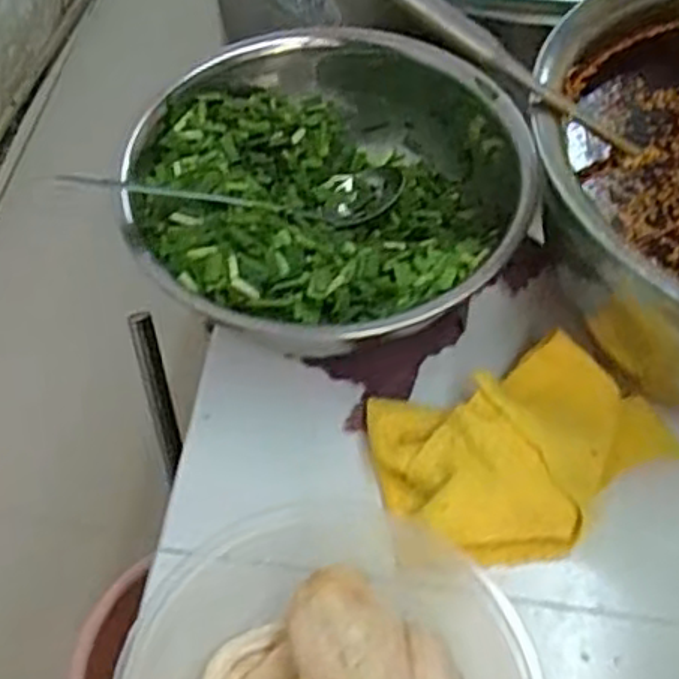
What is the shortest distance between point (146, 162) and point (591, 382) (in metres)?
0.318

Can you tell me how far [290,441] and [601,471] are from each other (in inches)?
7.20

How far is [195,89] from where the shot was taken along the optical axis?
2.011 ft

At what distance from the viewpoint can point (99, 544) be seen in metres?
1.377

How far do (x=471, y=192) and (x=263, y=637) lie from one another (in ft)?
1.083

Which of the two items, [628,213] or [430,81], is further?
[430,81]

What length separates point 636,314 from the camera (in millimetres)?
499

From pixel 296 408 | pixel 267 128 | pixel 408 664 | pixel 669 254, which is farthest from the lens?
pixel 267 128

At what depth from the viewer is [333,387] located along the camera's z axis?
56.1cm

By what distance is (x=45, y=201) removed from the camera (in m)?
1.712

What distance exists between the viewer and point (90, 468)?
145.0 cm

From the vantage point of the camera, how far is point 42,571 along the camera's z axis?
1.370 meters

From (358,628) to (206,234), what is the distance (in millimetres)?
243

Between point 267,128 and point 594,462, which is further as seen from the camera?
point 267,128

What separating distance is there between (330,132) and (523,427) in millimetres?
276

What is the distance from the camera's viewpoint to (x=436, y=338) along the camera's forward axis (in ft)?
1.846

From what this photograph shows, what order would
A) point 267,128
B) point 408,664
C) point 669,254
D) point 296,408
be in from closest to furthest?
point 408,664, point 669,254, point 296,408, point 267,128

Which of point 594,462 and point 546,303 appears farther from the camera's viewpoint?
point 546,303

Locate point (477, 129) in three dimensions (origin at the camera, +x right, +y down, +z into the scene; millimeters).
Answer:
(96, -147, 617)

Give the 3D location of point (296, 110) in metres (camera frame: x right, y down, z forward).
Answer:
(-0.032, -0.170, 0.649)

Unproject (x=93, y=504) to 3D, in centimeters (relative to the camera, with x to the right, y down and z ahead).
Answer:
(-38.5, 25.8, 139.8)

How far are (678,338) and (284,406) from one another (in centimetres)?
23.3

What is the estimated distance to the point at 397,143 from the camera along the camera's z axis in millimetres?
654
